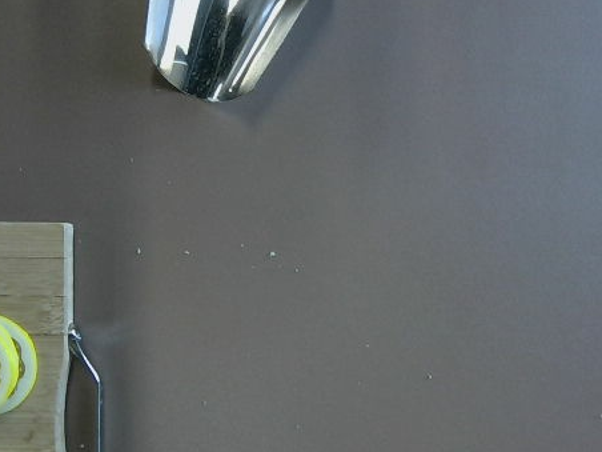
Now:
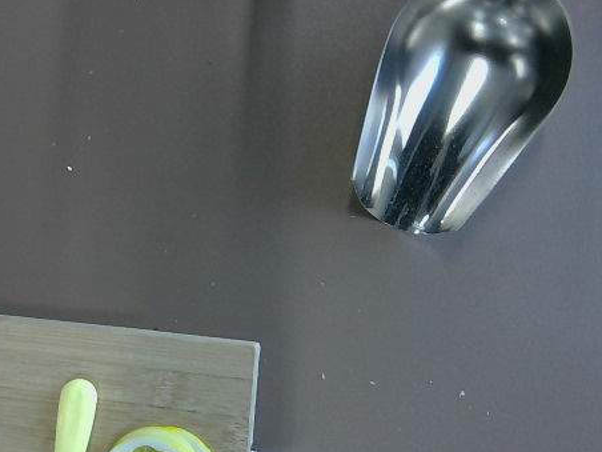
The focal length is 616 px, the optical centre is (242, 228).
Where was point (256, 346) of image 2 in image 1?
[67, 225]
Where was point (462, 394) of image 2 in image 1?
[272, 254]
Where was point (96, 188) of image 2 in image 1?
out of view
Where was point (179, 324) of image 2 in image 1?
out of view
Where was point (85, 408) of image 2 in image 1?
out of view
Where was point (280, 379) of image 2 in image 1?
[96, 258]
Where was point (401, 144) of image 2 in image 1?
[191, 14]
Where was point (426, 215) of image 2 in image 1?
[221, 83]
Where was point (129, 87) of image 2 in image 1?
out of view
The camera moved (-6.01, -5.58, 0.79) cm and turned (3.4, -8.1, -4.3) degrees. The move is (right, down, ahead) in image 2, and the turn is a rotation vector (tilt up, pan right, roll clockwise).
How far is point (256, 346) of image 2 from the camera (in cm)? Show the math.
Match in image 1: (67, 225)
Lens distortion: small
Without the rotation = (67, 225) rotated by (-3.4, 8.1, 4.3) degrees = (157, 252)
Parallax in x = 157 - 256 = -99 px
Pixels from centre = 157 - 242 = -85 px
Depth = (focal length × move right - pixels from centre × move ahead) / parallax = (616 × (-6.01) - (-85) × 0.79) / (-99) = (-3702.16 - (-67.15)) / (-99) = -3635.01 / (-99) = 36.7 cm
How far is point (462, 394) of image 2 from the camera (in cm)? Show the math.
Match in image 1: (272, 254)
Lens distortion: small
Without the rotation = (272, 254) rotated by (-3.4, 8.1, 4.3) degrees = (357, 297)
Parallax in x = 357 - 462 = -105 px
Pixels from centre = 357 - 242 = 115 px
Depth = (focal length × move right - pixels from centre × move ahead) / parallax = (616 × (-6.01) - 115 × 0.79) / (-105) = (-3702.16 - 90.85) / (-105) = -3793.01 / (-105) = 36.1 cm
